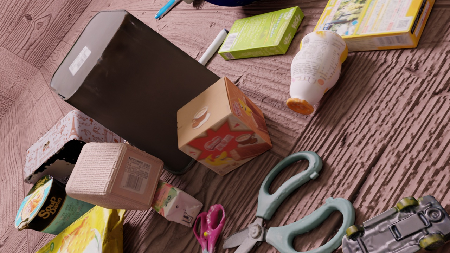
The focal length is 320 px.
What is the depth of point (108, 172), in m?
0.439
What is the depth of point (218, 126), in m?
0.419
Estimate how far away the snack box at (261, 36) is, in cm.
58.9
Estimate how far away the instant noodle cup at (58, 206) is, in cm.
63.5
